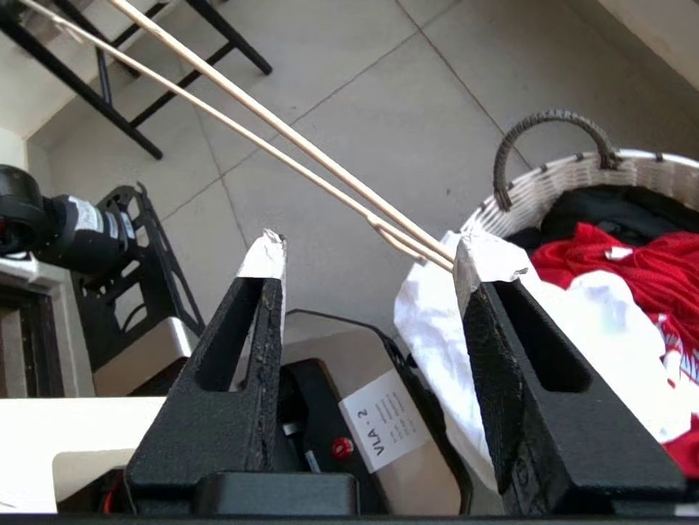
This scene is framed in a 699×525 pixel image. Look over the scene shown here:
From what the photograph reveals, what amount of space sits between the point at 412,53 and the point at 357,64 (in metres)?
0.143

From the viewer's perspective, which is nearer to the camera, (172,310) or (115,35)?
(172,310)

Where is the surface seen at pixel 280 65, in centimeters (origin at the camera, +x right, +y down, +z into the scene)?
(-18.8, -53.8, 128.4)

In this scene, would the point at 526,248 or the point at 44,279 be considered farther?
the point at 44,279

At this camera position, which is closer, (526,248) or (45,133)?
(526,248)

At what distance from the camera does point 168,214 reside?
4.296 feet

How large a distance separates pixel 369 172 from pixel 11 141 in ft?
4.144

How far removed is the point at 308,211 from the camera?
43.40 inches

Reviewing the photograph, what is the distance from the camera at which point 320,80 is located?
1205 millimetres

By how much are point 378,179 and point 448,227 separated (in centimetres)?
20.3

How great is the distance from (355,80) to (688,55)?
66.9 cm

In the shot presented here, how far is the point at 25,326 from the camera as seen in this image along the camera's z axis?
52.87 inches

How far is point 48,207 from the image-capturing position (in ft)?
1.731

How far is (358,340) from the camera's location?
2.221 feet

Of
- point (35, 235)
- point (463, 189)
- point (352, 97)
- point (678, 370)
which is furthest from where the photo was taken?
point (352, 97)

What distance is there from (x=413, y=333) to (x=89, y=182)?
4.566 ft

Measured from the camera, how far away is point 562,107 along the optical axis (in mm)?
916

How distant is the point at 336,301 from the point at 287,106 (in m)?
0.557

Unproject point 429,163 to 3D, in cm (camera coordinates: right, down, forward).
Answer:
(16.8, -20.8, 100.3)

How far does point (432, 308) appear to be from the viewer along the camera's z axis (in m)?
0.506

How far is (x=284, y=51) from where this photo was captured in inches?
50.99

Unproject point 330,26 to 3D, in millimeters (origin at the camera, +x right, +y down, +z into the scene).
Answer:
(-49, -623, 1244)

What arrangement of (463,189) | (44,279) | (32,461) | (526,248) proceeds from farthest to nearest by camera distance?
(44,279) → (463,189) → (526,248) → (32,461)
